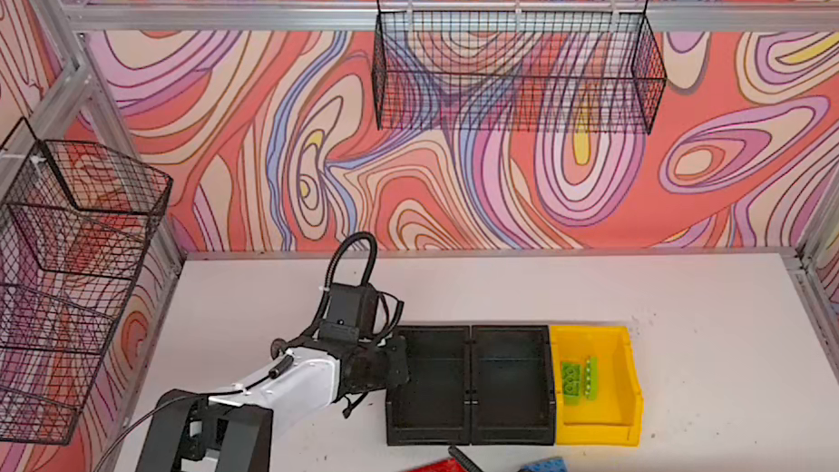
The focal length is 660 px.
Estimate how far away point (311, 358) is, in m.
0.696
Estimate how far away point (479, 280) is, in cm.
126.6
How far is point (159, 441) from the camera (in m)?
0.525
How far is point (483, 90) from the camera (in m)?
1.043
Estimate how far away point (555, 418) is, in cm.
94.9
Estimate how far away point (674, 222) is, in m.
1.247
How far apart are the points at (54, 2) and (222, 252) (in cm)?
49.4
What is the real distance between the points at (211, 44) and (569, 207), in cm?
64.3
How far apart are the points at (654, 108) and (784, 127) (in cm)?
38.3
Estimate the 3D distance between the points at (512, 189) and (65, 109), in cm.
69.1
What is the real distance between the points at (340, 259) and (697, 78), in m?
0.642
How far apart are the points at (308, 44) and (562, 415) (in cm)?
65.9
